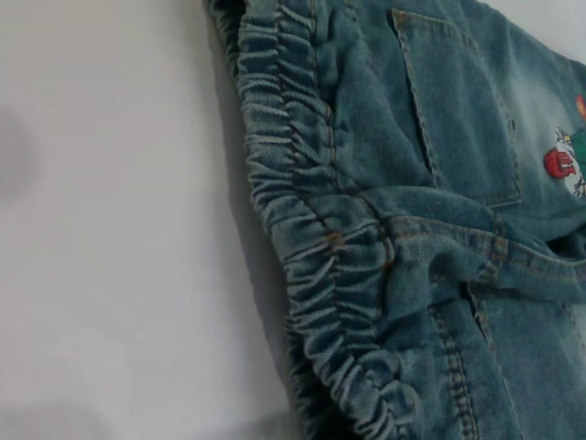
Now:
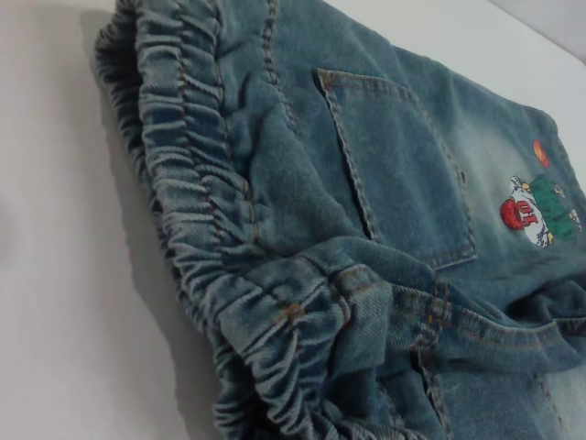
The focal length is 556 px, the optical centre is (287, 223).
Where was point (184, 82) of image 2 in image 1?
[281, 13]
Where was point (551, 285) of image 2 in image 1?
out of view
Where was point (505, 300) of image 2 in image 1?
[548, 237]
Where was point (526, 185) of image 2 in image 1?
[568, 137]
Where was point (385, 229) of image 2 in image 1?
[443, 167]
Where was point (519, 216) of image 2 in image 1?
[560, 166]
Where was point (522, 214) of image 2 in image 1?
[562, 165]
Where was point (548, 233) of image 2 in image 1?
[585, 184]
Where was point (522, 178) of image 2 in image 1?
[564, 130]
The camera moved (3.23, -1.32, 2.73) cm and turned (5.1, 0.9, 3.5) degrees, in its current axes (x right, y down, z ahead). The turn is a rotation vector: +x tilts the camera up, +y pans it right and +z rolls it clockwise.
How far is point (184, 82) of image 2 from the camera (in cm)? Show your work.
Same point in image 1: (281, 13)
Lens distortion: small
With the camera's turn undone = (281, 13) rotated by (-5.1, -0.9, -3.5) degrees = (262, 69)
Parallax in x = 262 - 184 = 78 px
Pixels from centre = 262 - 287 = -25 px
Depth = (focal length * move right - pixels from centre * move ahead) / parallax = (556 * 3.23 - (-25) * 2.73) / 78 = (1795.88 - (-68.25)) / 78 = 1864.13 / 78 = 23.9 cm
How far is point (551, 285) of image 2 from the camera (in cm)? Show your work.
Same point in image 1: out of view, so can't triangulate
Depth ≈ 36.6 cm
